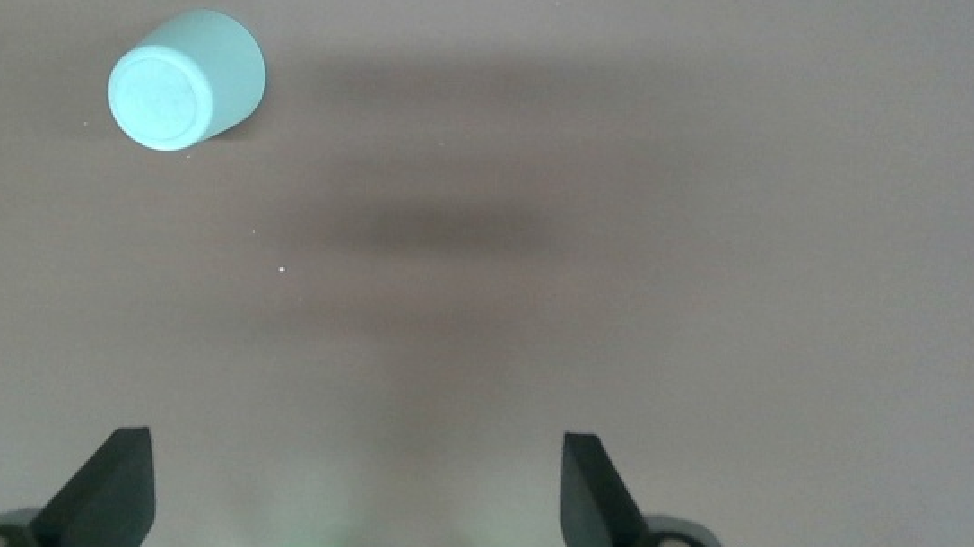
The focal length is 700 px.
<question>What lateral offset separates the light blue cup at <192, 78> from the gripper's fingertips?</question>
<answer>Left: 0.099 m</answer>
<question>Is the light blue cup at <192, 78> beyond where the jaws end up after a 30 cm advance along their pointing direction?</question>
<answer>No</answer>
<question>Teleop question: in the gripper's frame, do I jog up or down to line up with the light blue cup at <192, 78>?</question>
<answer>Up</answer>
